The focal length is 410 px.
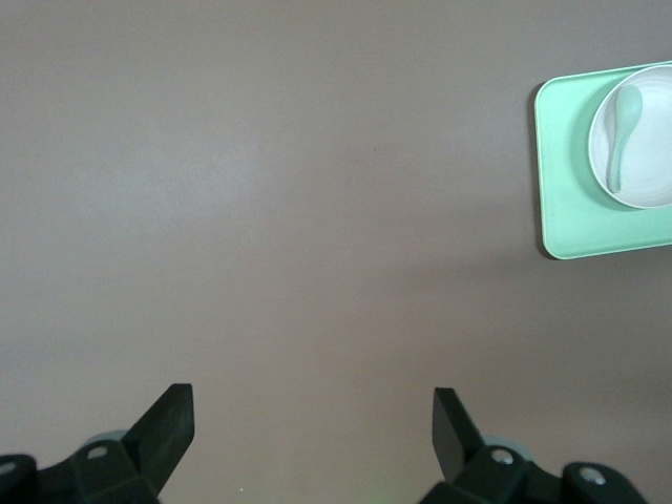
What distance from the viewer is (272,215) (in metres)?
0.61

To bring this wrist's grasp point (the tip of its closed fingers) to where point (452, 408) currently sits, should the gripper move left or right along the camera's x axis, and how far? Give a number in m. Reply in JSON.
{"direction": "right", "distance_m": 0.047}

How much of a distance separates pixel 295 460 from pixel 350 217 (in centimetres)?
40.8

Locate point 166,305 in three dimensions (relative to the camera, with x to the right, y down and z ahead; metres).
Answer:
(-0.267, 0.075, 0.626)

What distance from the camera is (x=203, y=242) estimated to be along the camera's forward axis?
612 millimetres

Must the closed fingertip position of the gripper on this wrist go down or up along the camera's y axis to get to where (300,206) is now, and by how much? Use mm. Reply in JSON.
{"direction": "up", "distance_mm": 137}

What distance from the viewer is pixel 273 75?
1.898ft

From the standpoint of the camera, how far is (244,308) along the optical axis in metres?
0.63

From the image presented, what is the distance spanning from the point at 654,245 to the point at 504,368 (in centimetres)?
29.7

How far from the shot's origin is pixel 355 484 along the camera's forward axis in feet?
2.22

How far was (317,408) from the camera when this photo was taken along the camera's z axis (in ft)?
2.15

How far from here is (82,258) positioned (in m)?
0.61

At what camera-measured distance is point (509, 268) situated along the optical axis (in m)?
0.63

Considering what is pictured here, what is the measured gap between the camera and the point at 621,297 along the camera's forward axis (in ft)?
2.09

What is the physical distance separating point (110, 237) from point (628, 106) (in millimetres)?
778

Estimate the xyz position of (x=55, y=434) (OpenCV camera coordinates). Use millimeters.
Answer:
(-461, 288, 655)

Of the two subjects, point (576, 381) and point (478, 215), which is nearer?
point (478, 215)

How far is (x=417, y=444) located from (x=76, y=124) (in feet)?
2.36

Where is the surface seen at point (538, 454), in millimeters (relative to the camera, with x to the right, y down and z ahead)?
(331, 329, 672)

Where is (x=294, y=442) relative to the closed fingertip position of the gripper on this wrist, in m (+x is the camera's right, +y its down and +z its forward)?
(-0.063, 0.242, 0.499)

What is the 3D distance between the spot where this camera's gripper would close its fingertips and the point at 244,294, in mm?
481

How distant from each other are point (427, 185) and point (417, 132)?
0.08m

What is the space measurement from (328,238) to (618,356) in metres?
0.51

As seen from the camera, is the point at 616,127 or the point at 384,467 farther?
the point at 384,467

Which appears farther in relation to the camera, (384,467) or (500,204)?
(384,467)
